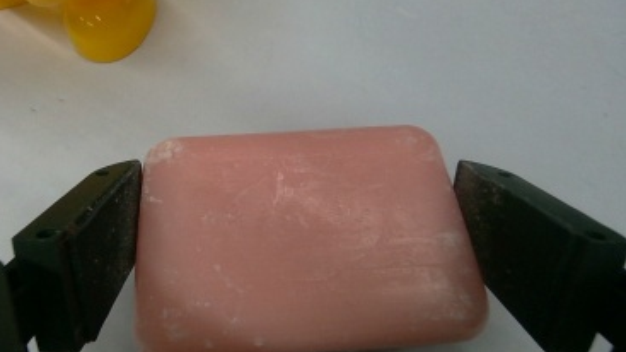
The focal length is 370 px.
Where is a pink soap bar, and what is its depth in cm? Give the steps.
Position in the image: (307, 257)
Edge pixels: (138, 252), (467, 235)
Apparent size = √((467 - 138)² + (252 - 235)²) = 329 px
Actual size ≈ 6.9 cm
Depth = focal length × actual size / apparent size = 370 × 6.9 / 329 = 7.8 cm
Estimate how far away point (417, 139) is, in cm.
8.6
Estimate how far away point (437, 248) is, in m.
0.076
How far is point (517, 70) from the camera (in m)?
0.141
